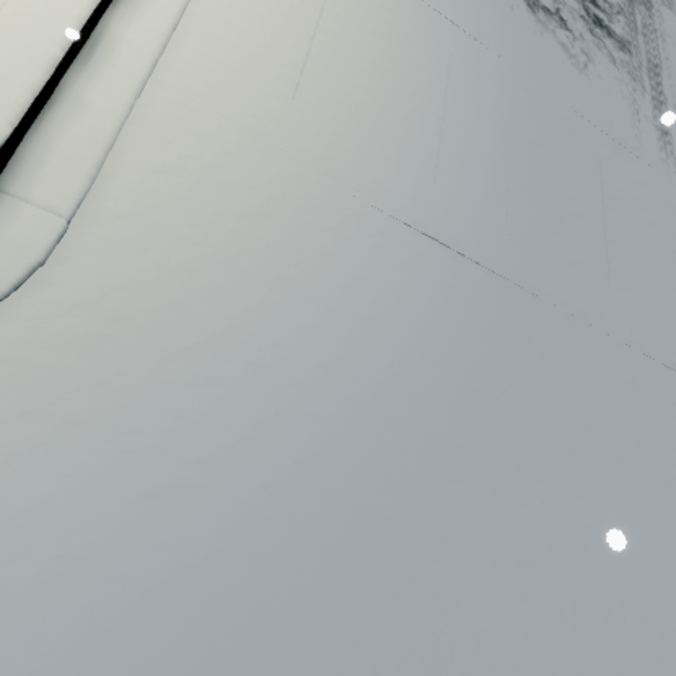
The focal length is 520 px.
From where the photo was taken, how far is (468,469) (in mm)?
3682

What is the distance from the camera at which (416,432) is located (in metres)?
3.58

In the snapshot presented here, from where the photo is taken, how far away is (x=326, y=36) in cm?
469

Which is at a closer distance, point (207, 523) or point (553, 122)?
point (207, 523)

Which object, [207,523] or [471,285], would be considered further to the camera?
[471,285]

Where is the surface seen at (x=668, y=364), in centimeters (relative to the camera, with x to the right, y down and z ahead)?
(337, 28, 545)

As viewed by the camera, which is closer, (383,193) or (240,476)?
(240,476)

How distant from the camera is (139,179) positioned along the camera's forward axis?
10.7 feet

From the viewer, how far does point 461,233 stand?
15.1 feet

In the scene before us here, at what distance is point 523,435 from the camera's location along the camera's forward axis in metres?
4.06

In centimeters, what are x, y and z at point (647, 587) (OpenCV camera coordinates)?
(243, 197, 412)

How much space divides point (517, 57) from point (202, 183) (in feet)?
15.2

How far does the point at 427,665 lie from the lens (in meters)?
3.00

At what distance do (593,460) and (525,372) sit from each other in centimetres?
93

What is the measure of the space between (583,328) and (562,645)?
2.73 metres

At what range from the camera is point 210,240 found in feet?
11.0

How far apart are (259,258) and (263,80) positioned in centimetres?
158

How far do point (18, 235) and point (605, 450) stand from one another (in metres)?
4.58

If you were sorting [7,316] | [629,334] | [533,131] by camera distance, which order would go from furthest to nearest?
[533,131]
[629,334]
[7,316]

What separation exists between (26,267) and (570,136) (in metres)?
5.91

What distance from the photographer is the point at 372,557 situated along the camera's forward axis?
3085 mm

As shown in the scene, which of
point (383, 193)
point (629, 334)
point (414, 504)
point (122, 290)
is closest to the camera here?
point (122, 290)

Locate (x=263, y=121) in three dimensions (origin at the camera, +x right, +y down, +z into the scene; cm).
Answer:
(-57, -161, 394)
